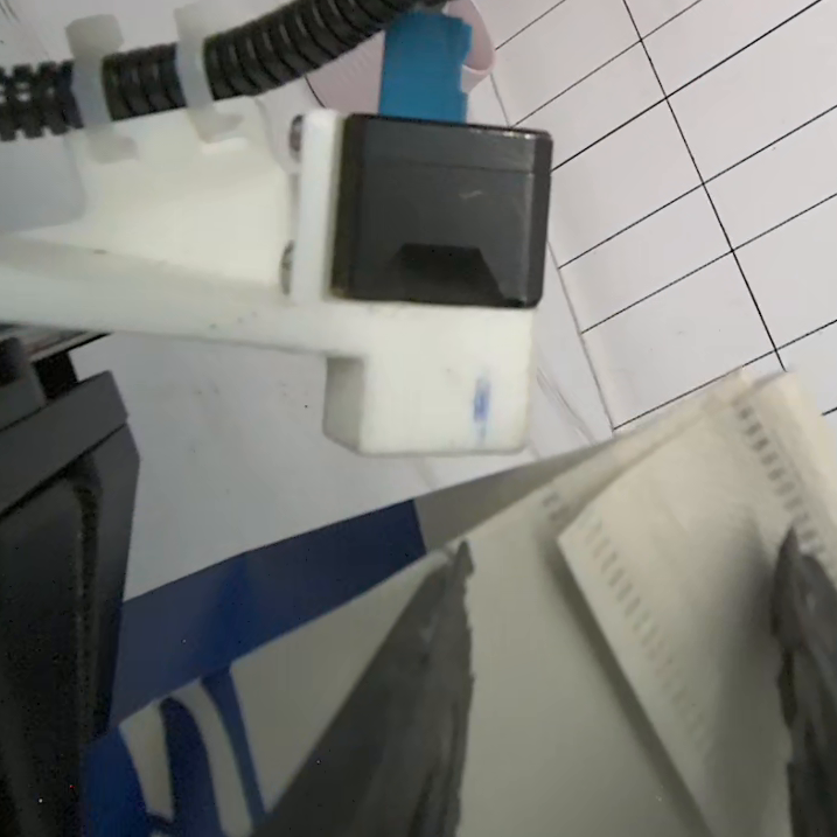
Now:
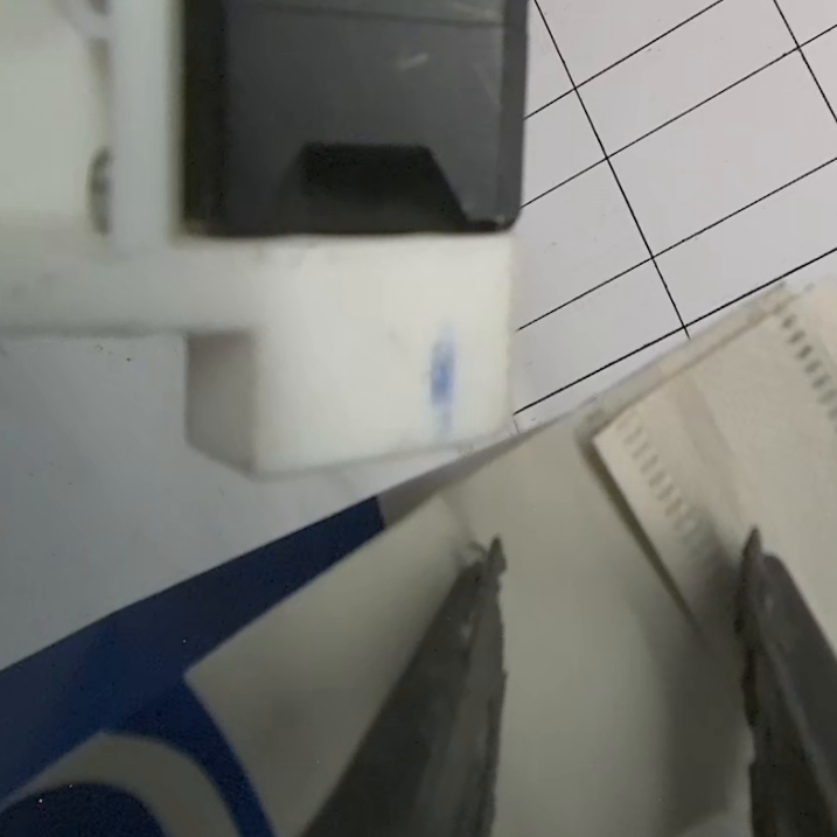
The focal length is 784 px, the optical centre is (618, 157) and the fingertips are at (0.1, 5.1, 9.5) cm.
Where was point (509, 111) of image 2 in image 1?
[535, 227]
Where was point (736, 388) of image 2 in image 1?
[690, 474]
